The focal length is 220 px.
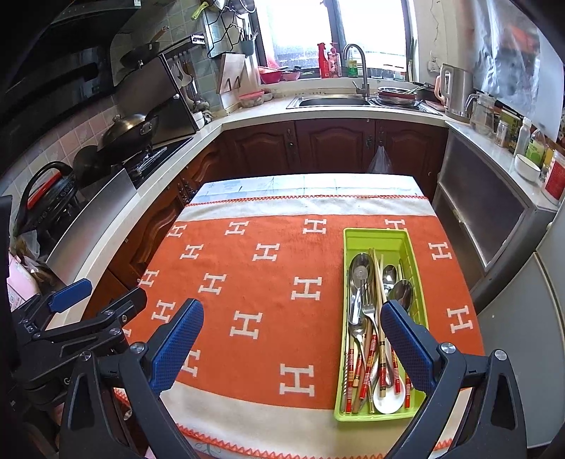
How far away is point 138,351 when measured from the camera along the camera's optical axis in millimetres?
64

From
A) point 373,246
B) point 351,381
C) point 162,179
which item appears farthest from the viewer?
point 162,179

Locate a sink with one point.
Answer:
[332,101]

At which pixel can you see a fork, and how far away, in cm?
(369, 307), 29.5 cm

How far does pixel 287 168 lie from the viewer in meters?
1.046

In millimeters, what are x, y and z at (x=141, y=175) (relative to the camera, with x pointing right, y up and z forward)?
(-519, 231, 589)

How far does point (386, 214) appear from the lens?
45.3 centimetres

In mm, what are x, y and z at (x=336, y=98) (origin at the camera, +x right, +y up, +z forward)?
(265, 857, 1060)

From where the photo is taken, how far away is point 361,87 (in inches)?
40.84

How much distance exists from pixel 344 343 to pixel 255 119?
969mm

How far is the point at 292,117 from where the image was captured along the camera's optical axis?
853 mm

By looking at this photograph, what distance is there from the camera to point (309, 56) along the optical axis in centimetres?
108.9

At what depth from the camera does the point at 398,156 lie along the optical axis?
2.985 feet

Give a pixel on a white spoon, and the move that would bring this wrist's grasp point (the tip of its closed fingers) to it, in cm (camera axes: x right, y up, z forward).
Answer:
(388,401), offset (11.8, -15.9, 6.4)

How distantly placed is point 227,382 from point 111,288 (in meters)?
0.393

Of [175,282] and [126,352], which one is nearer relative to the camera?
[126,352]

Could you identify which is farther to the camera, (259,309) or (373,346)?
(259,309)

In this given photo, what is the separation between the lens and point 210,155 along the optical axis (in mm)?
854

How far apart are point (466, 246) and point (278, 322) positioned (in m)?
0.833

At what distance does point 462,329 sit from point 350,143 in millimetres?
901
